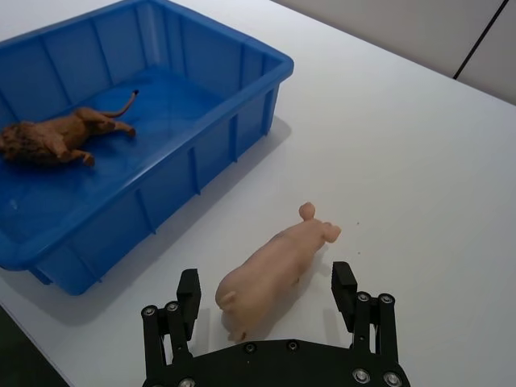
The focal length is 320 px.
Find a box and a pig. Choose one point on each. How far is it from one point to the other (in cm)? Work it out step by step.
Box: pixel (278, 68), depth ≈ 25.0 cm
Pig: pixel (278, 261), depth ≈ 17.7 cm
Offset across the image ≈ 13.7 cm
Depth offset = 25.0 - 17.7 = 7.3 cm
Total distance = √(offset across the image² + depth offset²) = √(13.7² + 7.3²) = 15.5 cm
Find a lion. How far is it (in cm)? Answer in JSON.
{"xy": [60, 137], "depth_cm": 23.6}
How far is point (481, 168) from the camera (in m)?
0.313
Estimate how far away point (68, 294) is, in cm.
19.8
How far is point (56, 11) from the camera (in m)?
0.416
